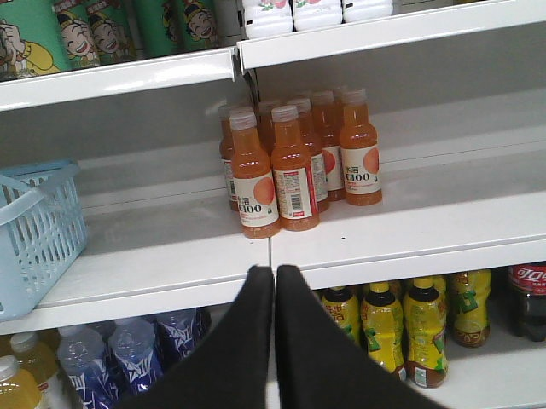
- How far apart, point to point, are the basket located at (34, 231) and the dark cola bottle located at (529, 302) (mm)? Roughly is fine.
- roughly 807 mm
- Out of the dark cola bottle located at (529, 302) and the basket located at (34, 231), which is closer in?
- Pretty sure it's the basket.
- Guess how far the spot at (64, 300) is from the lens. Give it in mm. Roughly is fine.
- It's about 588 mm away.
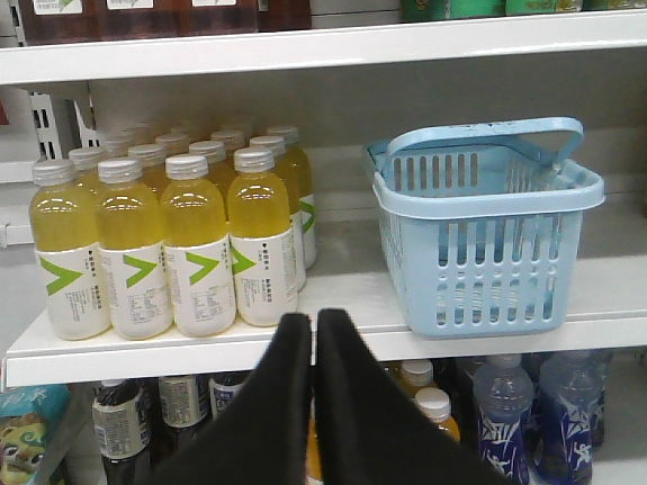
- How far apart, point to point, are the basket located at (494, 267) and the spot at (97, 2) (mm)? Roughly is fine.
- roughly 430 mm
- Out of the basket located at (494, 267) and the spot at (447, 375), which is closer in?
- Pretty sure it's the basket located at (494, 267).
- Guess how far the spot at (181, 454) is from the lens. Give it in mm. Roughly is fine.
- It's about 70 mm away.
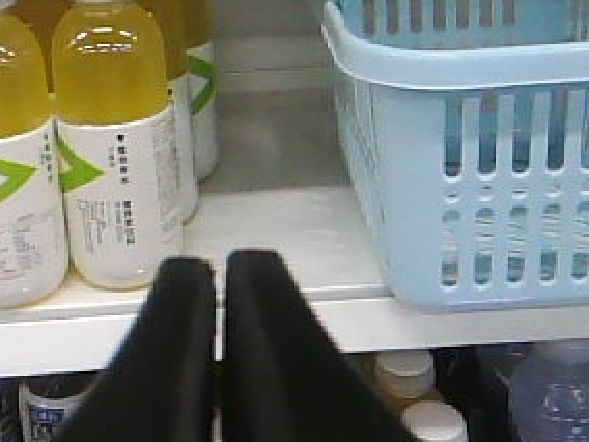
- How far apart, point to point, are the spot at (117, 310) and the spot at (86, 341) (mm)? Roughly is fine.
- roughly 23 mm
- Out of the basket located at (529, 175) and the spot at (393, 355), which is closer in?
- Pretty sure it's the basket located at (529, 175).
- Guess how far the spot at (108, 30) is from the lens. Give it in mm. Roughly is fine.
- It's about 529 mm away.
